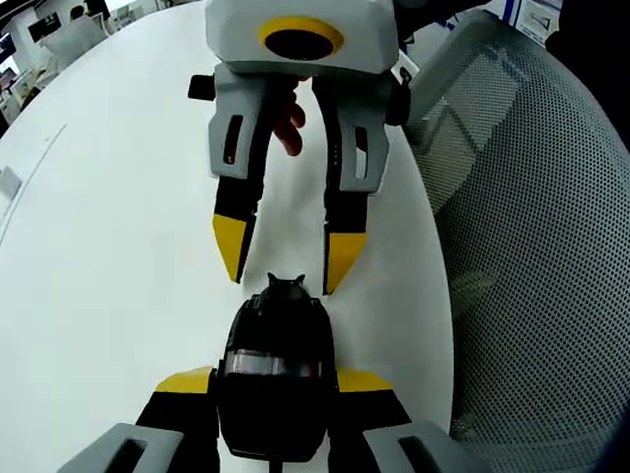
Give me the range from the camera to the spot at pixel (353, 327). Use centimeters. Reply in plain English.
Answer:
Maybe 16.7 cm.
Which of the spot at pixel (91, 173) or the spot at pixel (188, 267) is the shorter distance from the camera? Reply in plain English.
Answer:
The spot at pixel (188, 267), by the look of it.
The spot at pixel (151, 312) is how far from the camera in centimeters? Reply in plain English.
Answer:
Maybe 15.5 cm.
Am I right that the spot at pixel (151, 390) is closer to the camera than the spot at pixel (167, 192), or not?
Answer:
yes
What depth would a depth sensor at the camera report for the spot at pixel (149, 145) in centimeters? Reply in plain English.
Answer:
It's about 23.6 cm away.
What's the length of the vector from the spot at pixel (167, 192) to the spot at pixel (151, 390) in centimeters? Reply in plain English.
Answer:
Best guess: 17.3 cm.
I need the actual distance from the spot at pixel (353, 327) to the spot at pixel (188, 267), not the on-screen one. Use centimeters. Reply in plain English.
Answer:
Roughly 12.9 cm.
